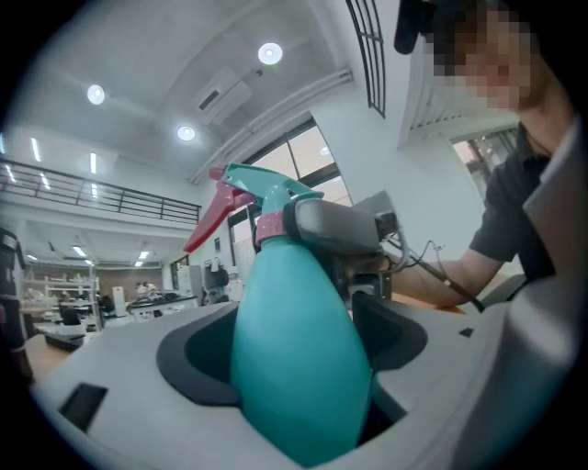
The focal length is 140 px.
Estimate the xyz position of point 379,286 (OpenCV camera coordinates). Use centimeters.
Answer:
(8.4, 5.4, 12.1)

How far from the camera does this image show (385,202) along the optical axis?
0.135m

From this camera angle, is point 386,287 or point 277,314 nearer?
point 277,314

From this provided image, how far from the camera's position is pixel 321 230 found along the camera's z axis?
0.236 feet

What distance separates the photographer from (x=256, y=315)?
78mm

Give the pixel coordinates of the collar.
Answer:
(271, 228)

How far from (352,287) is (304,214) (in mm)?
102

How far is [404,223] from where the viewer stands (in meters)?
2.118

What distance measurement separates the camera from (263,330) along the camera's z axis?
7.1 centimetres

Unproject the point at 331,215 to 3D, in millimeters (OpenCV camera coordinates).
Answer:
(20, -10, 77)

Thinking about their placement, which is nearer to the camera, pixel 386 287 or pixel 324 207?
pixel 324 207

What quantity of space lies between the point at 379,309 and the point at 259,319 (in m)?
0.076

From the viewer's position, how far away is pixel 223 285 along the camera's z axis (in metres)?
3.092

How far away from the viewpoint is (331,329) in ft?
0.233

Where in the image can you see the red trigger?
(209, 221)

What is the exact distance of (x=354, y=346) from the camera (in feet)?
0.222
